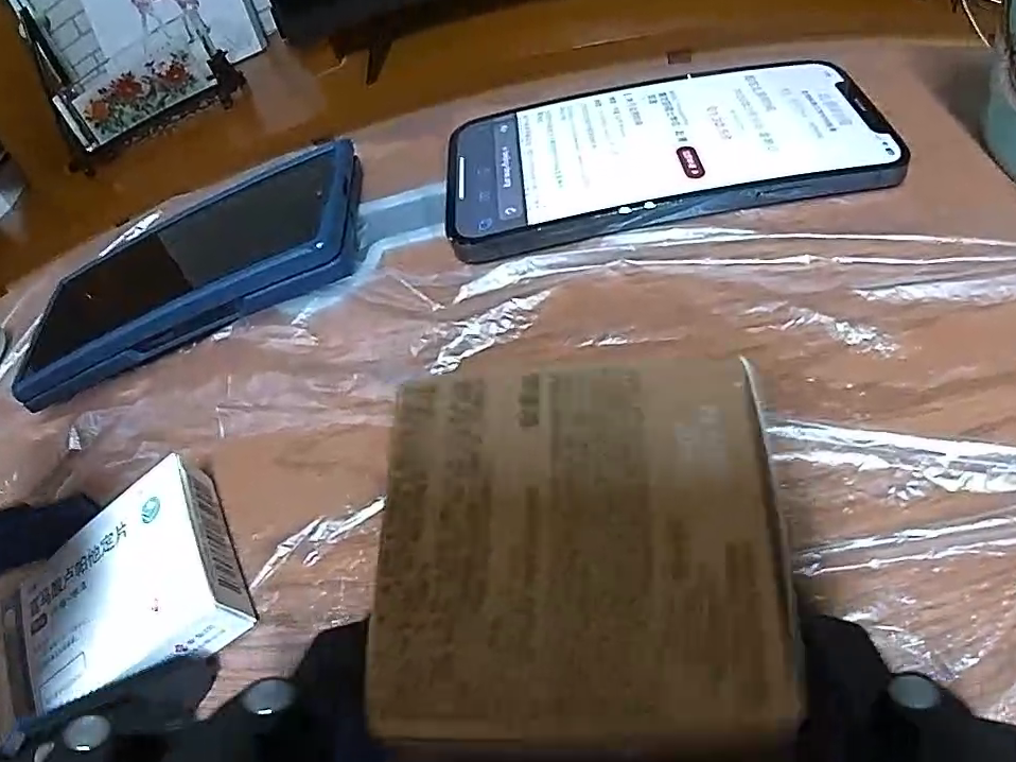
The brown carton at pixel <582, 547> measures 2.2 inches across.
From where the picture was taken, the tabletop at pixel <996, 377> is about 5.5 inches away.
